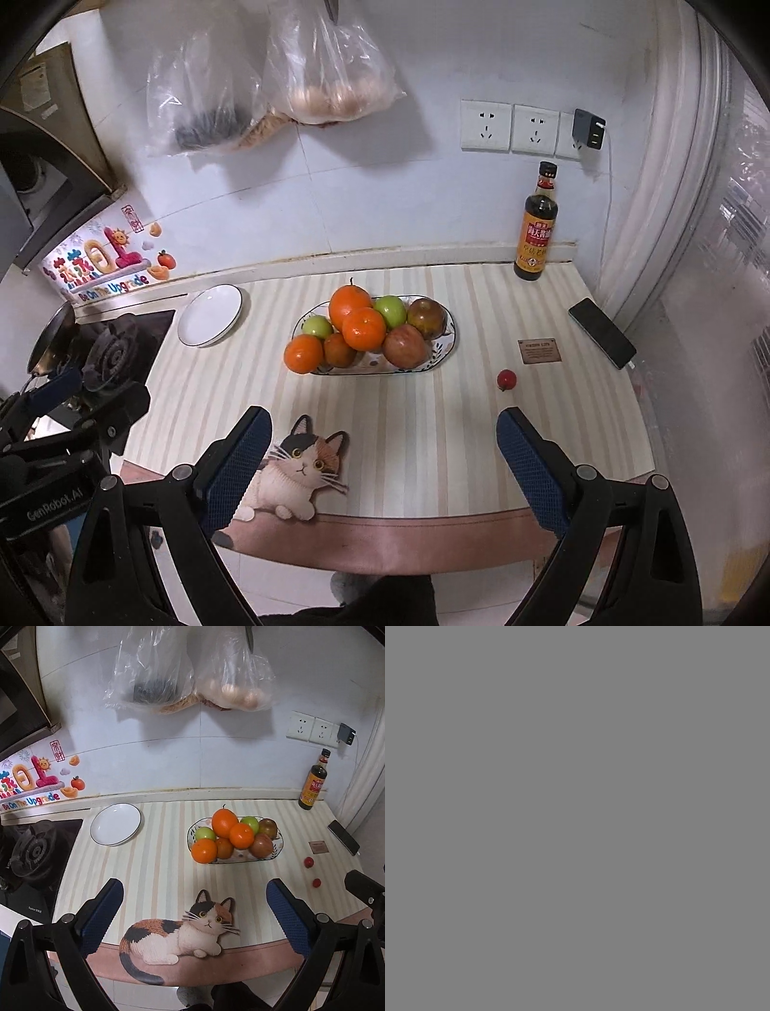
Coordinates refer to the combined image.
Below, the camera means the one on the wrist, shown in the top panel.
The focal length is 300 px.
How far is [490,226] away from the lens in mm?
548

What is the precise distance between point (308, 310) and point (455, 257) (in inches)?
12.64

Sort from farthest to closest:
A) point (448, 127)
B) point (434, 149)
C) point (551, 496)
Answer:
1. point (434, 149)
2. point (448, 127)
3. point (551, 496)

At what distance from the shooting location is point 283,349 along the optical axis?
0.529 m

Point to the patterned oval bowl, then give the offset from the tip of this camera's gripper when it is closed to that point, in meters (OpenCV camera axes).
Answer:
[445,349], offset (0.098, -0.002, 0.332)

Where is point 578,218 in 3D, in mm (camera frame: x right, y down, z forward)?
(418, -234, 503)

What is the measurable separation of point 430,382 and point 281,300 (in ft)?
1.175

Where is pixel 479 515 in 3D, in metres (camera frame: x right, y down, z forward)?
(0.127, 0.245, 0.320)

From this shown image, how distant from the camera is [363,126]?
1.304 feet

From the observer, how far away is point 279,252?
2.004 ft

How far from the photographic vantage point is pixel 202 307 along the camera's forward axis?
617mm

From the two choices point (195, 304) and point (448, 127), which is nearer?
point (448, 127)

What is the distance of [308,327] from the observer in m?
0.480

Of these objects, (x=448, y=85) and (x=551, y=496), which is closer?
(x=551, y=496)

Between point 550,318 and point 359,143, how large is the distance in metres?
0.460

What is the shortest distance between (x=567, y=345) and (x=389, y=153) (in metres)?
0.455

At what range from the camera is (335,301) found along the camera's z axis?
1.582ft

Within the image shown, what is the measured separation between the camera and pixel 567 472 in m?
0.069
